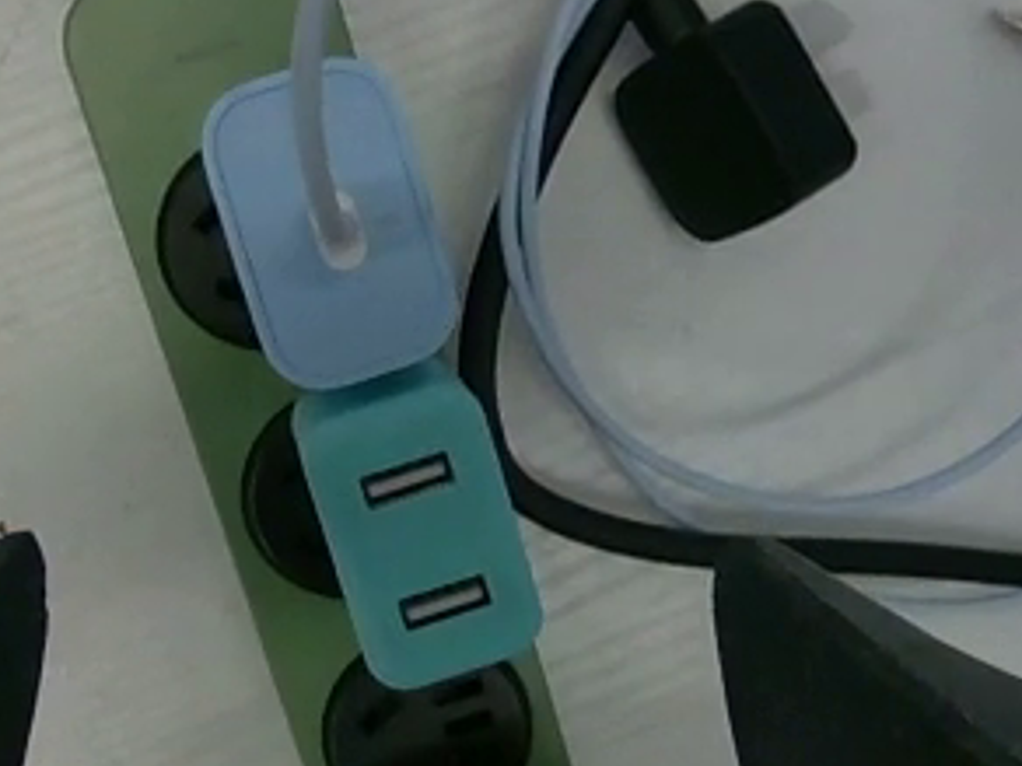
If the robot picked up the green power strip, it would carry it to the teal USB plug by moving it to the right in the frame.
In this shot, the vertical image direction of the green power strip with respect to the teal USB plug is up.
